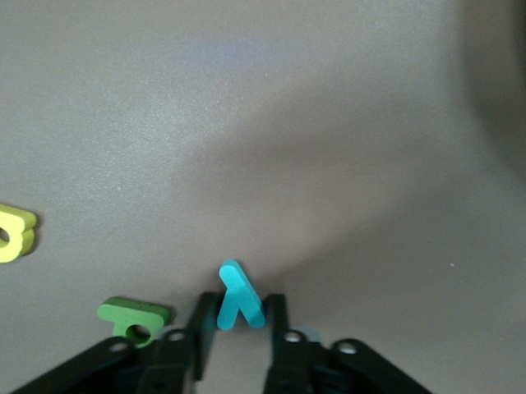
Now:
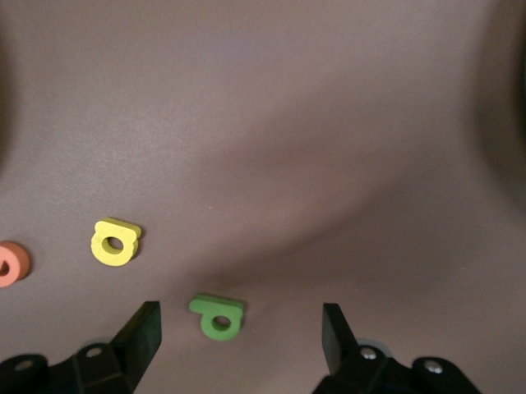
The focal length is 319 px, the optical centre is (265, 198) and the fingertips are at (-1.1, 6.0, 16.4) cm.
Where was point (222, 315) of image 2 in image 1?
[139, 324]
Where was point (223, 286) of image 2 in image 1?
[148, 289]
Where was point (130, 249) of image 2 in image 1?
[18, 241]
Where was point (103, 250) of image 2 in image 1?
out of view
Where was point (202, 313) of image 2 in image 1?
[113, 321]
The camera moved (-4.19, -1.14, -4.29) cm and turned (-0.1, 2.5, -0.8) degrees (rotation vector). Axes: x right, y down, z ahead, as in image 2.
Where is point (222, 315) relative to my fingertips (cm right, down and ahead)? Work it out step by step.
In image 1: (139, 324)
Lens distortion: small
Corrected for the turn = (139, 324) rotated by (0.1, -2.5, 0.8) degrees = (121, 324)
Shift in x = 121 - 222 = -101 px
Pixels from centre = 121 - 265 = -144 px
Depth = (focal length * move right - pixels from centre * move ahead) / shift = (319 * (-4.19) - (-144) * (-4.29)) / (-101) = (-1336.61 - 617.76) / (-101) = -1954.37 / (-101) = 19.4 cm
Right of the camera = (x - centre x) * depth / focal length = (222 - 265) * 19.4 / 319 = -2.6 cm
Down from the camera = (y - centre y) * depth / focal length = (315 - 198) * 19.4 / 319 = 7.1 cm
Offset = (right, down, depth) - fingertips = (-2.6, 7.1, 19.4) - (-1.1, 6.0, 16.4) = (-1.5, 1.1, 3.0) cm
If I closed now, would that point be between the fingertips? no
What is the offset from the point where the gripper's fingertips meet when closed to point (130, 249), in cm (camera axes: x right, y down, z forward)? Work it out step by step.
In image 1: (18, 241)
Lens distortion: small
Corrected for the turn = (18, 241) rotated by (0.1, -2.5, 0.8) degrees = (-6, 238)
Shift in x = -6 - 130 = -136 px
Pixels from centre = -6 - 265 = -271 px
Depth = (focal length * move right - pixels from centre * move ahead) / shift = (319 * (-4.19) - (-271) * (-4.29)) / (-136) = (-1336.61 - 1162.59) / (-136) = -2499.2 / (-136) = 18.4 cm
Right of the camera = (x - centre x) * depth / focal length = (130 - 265) * 18.4 / 319 = -7.8 cm
Down from the camera = (y - centre y) * depth / focal length = (249 - 198) * 18.4 / 319 = 2.9 cm
Offset = (right, down, depth) - fingertips = (-7.8, 2.9, 18.4) - (-1.1, 6.0, 16.4) = (-6.7, -3.1, 2.0) cm
If I closed now, would that point be between the fingertips? no
